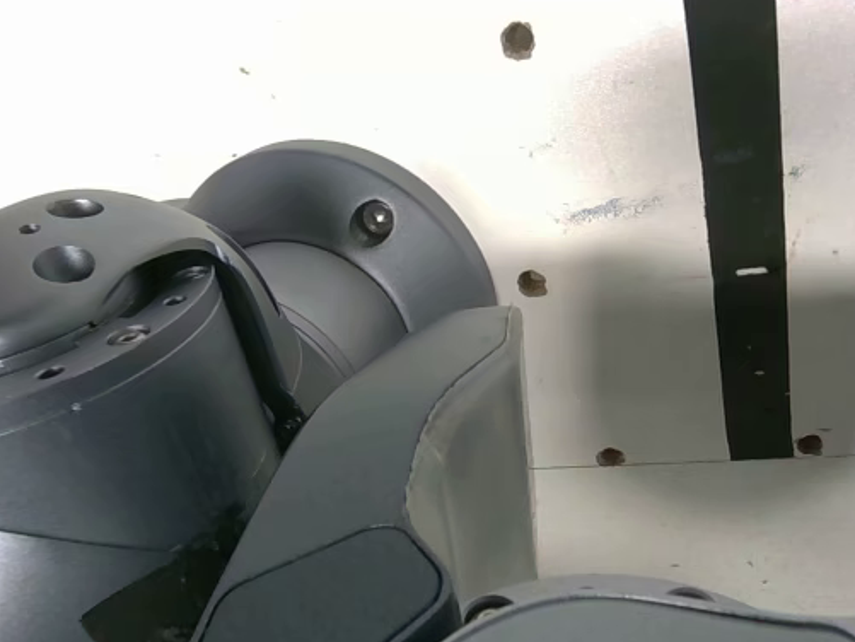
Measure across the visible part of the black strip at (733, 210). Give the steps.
Actual size ≈ 2.0 cm
Endpoints: (705, 212), (783, 209)
Apparent size = √((783 - 705)² + (212 - 209)²) = 78 px
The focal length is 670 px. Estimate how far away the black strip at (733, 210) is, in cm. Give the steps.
Distance = focal length × actual size / apparent size = 670 × 2.0 / 78 = 17.2 cm
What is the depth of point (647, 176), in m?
0.177
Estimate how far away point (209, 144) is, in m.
0.196
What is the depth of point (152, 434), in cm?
10.3
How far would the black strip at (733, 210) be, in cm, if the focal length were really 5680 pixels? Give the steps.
Distance = focal length × actual size / apparent size = 5680 × 2.0 / 78 = 145.6 cm
